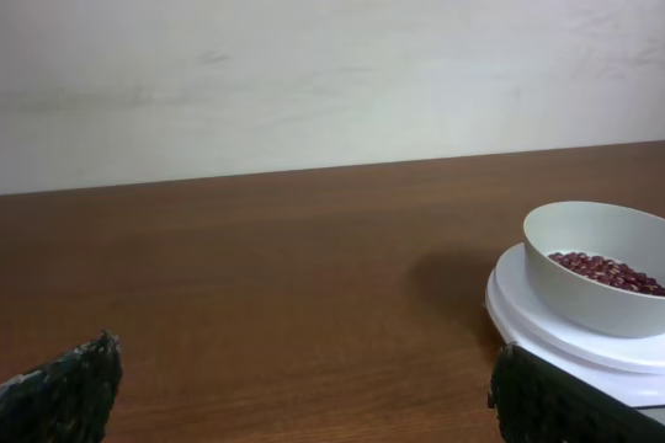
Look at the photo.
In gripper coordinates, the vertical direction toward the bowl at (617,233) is down.
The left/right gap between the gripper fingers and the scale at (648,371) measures 21.5cm right.
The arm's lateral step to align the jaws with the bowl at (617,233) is 24.6cm right.
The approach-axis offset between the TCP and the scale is 11.6cm.
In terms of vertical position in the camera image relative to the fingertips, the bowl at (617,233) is further up.
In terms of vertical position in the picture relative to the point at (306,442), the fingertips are further up.
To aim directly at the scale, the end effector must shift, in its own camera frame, down.
